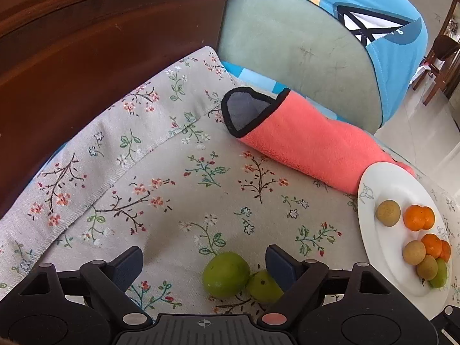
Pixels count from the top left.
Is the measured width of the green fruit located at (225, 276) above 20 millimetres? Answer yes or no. Yes
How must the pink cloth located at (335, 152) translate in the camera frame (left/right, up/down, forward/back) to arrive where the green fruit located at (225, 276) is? Left 129 millimetres; down 98 millimetres; back 84 millimetres
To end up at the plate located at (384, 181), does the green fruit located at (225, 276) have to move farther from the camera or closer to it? Farther
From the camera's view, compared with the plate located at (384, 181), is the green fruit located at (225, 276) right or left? Left
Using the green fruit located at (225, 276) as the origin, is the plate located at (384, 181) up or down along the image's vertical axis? Up
